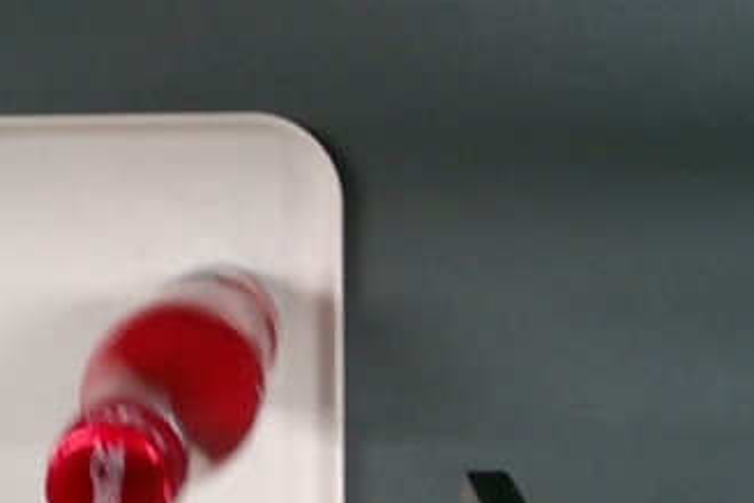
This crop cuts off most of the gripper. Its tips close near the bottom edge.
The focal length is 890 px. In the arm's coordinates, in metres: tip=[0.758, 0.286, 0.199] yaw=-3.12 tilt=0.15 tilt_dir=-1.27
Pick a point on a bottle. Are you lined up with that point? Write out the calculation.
Bottle: pixel (178, 372)
Going straight down, the gripper lands at: (225, 393)
Offset right in the image ≈ -0.011 m
Offset up in the image ≈ 0.006 m
Image right, in the arm's axes = (cos(yaw), sin(yaw)) = (cos(-3.12), sin(-3.12)) = (-1.000, -0.022)
Image up, in the arm's axes = (-sin(yaw), cos(yaw)) = (0.022, -1.000)
Move = offset right × image right + offset up × image up = -0.011 × (-1.000, -0.022) + 0.006 × (0.022, -1.000) = (0.011, -0.006) m
Target = tip + move = (0.758, 0.286) + (0.011, -0.006) = (0.769, 0.280) m
Length of the move = √(0.011² + (-0.006)²) = 0.013 m
Lined up (within 0.02 m)? 0.013 < 0.02, so yes
